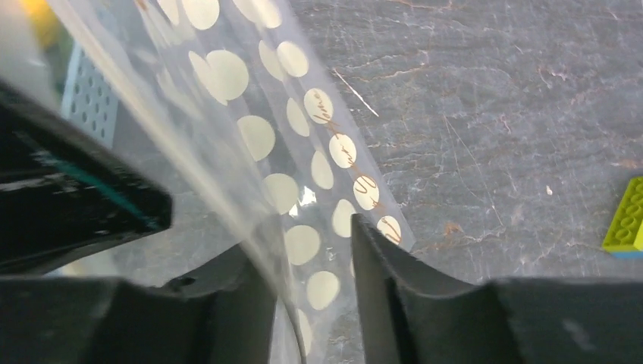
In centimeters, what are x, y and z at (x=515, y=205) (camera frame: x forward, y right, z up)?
(33.7, 20.2, -2.3)

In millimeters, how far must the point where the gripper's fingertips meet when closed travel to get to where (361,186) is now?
171

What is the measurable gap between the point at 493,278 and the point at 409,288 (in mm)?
295

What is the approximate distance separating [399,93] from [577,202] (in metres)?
0.224

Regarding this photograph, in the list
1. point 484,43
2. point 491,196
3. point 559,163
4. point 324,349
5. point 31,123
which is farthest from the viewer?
point 484,43

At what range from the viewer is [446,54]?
1.219 ft

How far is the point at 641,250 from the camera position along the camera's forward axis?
30.9 centimetres

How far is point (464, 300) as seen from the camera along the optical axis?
0.041 meters

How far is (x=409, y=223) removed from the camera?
31.5 centimetres

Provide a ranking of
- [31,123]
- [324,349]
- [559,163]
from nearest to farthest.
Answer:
[31,123]
[324,349]
[559,163]

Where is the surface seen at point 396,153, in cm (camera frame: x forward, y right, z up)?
(33.1, 7.7, 3.0)

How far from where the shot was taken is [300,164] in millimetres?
309

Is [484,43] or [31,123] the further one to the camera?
[484,43]

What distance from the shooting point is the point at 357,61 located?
352mm

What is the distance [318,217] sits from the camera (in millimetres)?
299

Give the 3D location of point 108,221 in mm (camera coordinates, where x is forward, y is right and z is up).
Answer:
(91, -59, -11)

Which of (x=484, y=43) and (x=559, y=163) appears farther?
(x=484, y=43)

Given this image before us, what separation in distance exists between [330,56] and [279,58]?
5.4cm

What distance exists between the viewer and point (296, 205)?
11.76 inches

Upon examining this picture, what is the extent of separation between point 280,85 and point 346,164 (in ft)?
0.341

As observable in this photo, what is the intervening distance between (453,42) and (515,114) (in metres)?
0.108

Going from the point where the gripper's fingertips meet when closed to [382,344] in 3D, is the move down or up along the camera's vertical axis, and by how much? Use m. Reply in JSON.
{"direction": "down", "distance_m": 0.022}

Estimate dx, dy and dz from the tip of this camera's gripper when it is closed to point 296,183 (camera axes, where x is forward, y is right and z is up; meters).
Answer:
(0.155, -0.020, 0.016)

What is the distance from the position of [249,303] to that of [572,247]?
379mm

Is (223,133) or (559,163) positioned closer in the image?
(223,133)

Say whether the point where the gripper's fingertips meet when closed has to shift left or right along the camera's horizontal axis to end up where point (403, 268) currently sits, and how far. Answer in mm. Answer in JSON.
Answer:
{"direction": "right", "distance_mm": 24}

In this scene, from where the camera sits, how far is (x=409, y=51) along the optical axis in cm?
36.5
